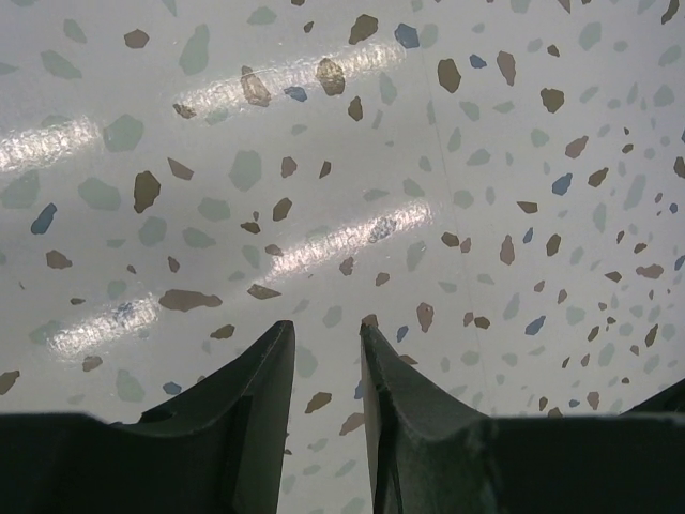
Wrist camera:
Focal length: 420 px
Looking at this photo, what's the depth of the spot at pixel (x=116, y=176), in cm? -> 19.7 cm.
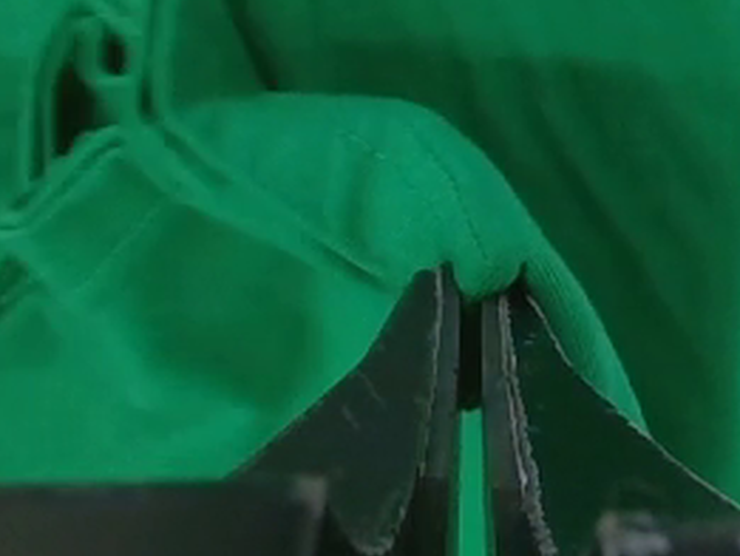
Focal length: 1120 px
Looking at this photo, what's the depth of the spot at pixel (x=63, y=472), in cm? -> 26.3 cm.
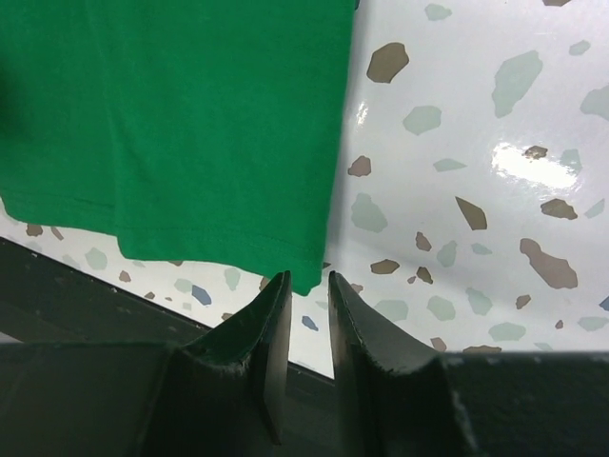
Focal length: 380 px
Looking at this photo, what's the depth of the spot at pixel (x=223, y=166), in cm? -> 17.6 cm.
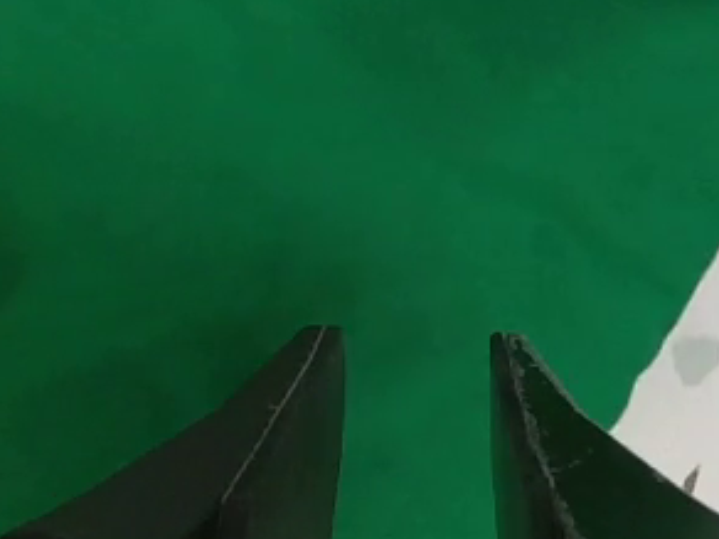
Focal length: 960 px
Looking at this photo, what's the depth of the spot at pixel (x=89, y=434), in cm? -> 17.8 cm.
